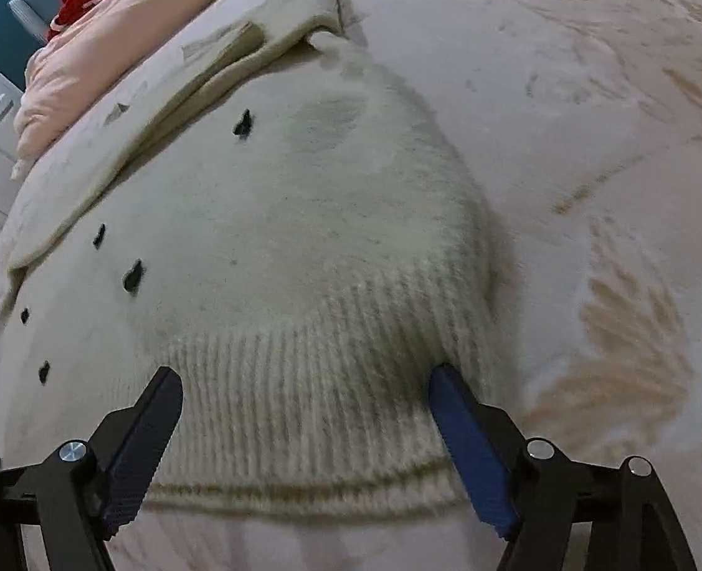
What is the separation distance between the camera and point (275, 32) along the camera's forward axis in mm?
276

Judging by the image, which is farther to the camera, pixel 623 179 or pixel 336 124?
pixel 336 124

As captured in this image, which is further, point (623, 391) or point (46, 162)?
point (46, 162)

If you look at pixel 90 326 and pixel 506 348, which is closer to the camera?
pixel 506 348

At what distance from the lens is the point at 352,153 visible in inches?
6.42

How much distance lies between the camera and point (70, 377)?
200mm

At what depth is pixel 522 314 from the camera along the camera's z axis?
115mm

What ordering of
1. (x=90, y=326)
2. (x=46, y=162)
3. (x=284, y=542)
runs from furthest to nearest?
(x=46, y=162), (x=90, y=326), (x=284, y=542)

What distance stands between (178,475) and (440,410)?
108 mm

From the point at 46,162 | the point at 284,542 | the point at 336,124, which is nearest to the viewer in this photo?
the point at 284,542

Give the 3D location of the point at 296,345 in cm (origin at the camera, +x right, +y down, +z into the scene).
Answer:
(-1.8, 2.0, 12.6)

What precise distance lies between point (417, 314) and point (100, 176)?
0.355 metres

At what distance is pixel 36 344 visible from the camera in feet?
0.815

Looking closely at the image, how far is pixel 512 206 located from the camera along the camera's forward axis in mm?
134

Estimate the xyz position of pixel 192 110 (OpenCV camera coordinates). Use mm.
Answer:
(-134, -151, 288)

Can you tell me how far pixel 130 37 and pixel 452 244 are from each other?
89.5cm

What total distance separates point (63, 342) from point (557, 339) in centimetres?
29.9

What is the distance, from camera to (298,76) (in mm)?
230

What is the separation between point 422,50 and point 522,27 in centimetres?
6.7

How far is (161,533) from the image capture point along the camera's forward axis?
0.127 meters

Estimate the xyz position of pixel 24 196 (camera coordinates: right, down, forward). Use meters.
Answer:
(-0.718, -0.197, 0.612)

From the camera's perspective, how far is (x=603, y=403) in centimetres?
9.1

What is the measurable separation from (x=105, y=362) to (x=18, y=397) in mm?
157
